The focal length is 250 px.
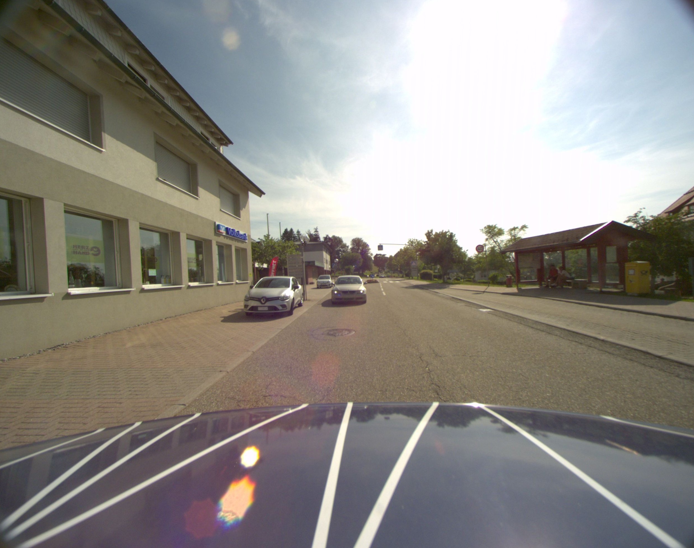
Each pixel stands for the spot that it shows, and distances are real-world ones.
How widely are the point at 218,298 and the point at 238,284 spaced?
2.39 metres

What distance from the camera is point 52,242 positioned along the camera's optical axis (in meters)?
5.35

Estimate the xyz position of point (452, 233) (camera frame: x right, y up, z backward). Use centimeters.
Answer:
(1123, 431, -2678)

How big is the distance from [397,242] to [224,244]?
31.8 metres

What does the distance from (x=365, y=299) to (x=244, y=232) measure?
8.03 metres

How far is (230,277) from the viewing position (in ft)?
43.4

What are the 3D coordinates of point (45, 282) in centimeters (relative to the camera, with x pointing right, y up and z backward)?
(-608, -17, -521)

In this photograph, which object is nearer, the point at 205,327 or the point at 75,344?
the point at 75,344

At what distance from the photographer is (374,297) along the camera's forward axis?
15192mm

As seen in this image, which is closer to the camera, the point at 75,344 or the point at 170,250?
the point at 75,344

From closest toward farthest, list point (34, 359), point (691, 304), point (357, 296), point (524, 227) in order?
point (34, 359), point (691, 304), point (357, 296), point (524, 227)

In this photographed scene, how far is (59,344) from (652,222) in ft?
128

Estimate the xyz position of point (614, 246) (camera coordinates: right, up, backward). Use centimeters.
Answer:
(1235, 125, -1148)

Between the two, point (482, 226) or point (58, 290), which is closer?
point (58, 290)

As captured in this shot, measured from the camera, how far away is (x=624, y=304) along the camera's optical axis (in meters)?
8.43

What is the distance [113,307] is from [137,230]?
2.55m

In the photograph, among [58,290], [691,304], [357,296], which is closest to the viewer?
[58,290]

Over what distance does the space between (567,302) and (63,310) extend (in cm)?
1534

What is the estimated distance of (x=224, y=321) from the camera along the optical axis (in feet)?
29.4

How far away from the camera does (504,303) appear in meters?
10.8

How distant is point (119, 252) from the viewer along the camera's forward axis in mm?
7112

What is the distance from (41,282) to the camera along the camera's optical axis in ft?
17.0

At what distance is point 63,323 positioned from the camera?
5.49 metres
